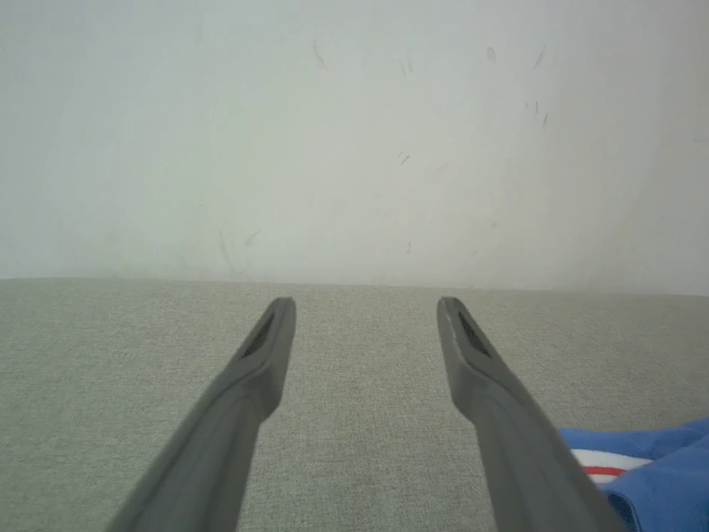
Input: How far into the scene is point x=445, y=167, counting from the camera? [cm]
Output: approx. 49.1 centimetres
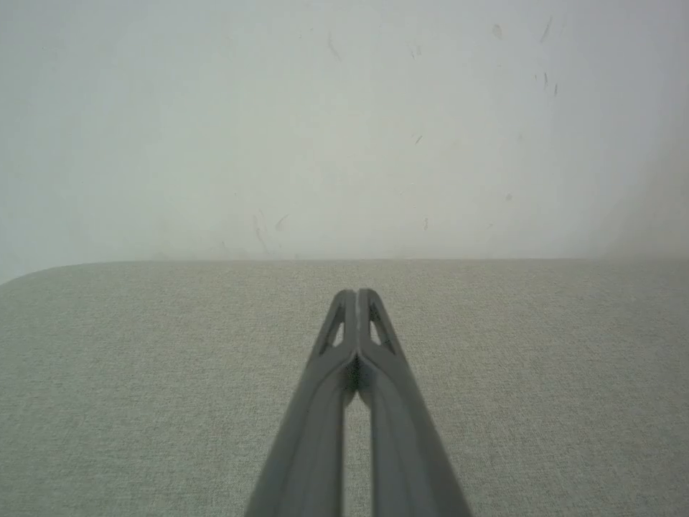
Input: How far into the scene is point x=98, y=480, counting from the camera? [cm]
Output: approx. 19.8 centimetres
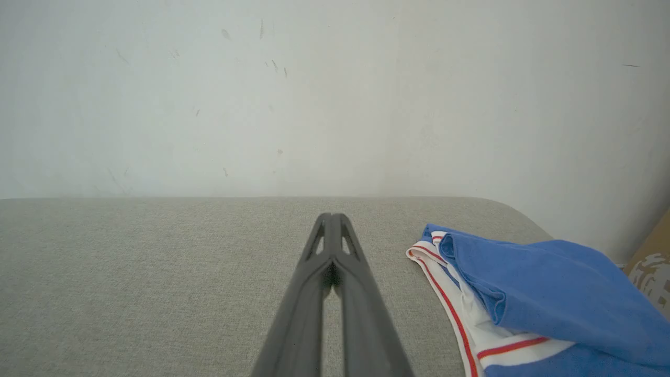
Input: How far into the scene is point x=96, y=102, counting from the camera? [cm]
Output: approx. 49.7 centimetres
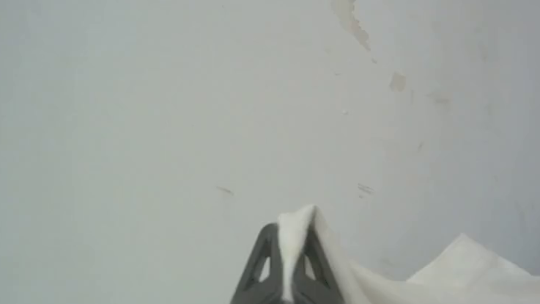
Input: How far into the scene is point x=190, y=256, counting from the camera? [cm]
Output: approx. 29.9 centimetres
